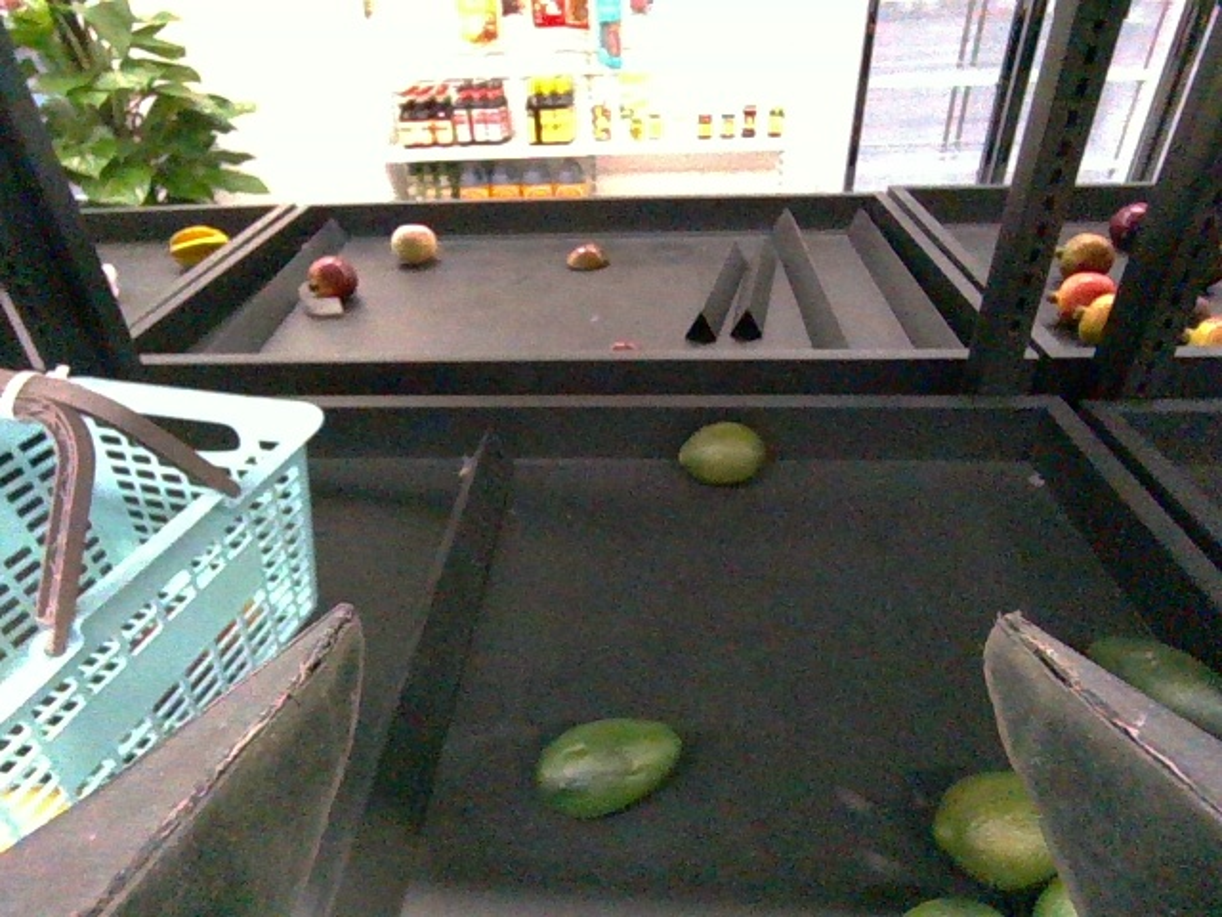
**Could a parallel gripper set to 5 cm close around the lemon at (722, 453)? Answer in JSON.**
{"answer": false}

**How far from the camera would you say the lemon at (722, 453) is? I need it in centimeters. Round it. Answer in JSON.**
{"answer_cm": 81}

